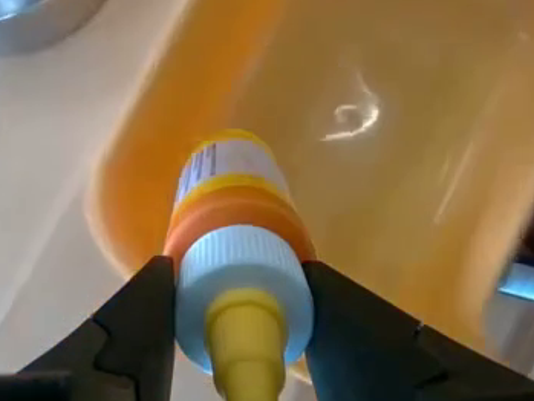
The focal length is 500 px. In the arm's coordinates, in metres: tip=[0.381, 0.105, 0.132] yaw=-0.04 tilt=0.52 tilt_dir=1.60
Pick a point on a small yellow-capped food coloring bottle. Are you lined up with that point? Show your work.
Small yellow-capped food coloring bottle: pixel (239, 265)
Spot straight below the gripper: (253, 286)
Error right in the picture ≈ -0.003 m
Error up in the picture ≈ 0.004 m
Picture right, in the arm's axes = (cos(yaw), sin(yaw)) = (cos(-0.04), sin(-0.04)) = (0.999, -0.040)
Picture up, in the arm's axes = (-sin(yaw), cos(yaw)) = (0.040, 0.999)
Move = error right * picture right + error up * picture up = -0.003 * (0.999, -0.040) + 0.004 * (0.040, 0.999) = (-0.003, 0.004) m
Target = tip + move = (0.381, 0.105) + (-0.003, 0.004) = (0.378, 0.109) m
Length of the move = sqrt((-0.003)^2 + 0.004^2) = 0.005 m
Lined up (within 0.02 m)? 0.005 < 0.02, so yes
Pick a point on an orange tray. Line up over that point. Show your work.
Orange tray: pixel (433, 120)
Spot straight below the gripper: (253, 286)
Error right in the picture ≈ 0.090 m
Error up in the picture ≈ 0.076 m
Picture right, in the arm's axes = (cos(yaw), sin(yaw)) = (cos(-0.04), sin(-0.04)) = (0.999, -0.040)
Picture up, in the arm's axes = (-sin(yaw), cos(yaw)) = (0.040, 0.999)
Move = error right * picture right + error up * picture up = 0.090 * (0.999, -0.040) + 0.076 * (0.040, 0.999) = (0.093, 0.072) m
Target = tip + move = (0.381, 0.105) + (0.093, 0.072) = (0.474, 0.177) m
Length of the move = sqrt(0.093^2 + 0.072^2) = 0.118 m
Lined up before moving (within 0.02 m)? 0.118 >= 0.02, so no
